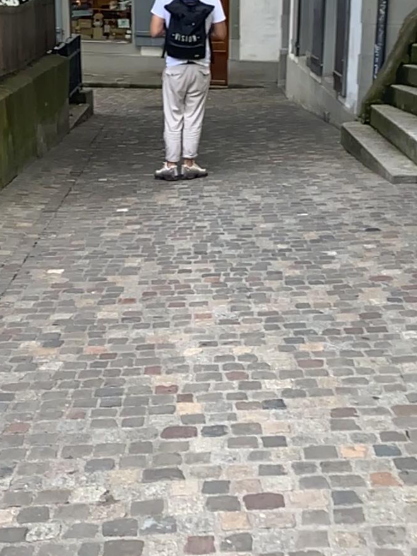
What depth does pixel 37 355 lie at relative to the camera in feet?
13.7

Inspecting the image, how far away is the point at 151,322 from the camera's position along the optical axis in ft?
15.0

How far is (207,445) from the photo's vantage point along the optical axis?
10.7 feet

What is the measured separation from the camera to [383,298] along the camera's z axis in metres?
4.69

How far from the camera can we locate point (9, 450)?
3283 millimetres

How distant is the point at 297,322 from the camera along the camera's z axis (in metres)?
4.45
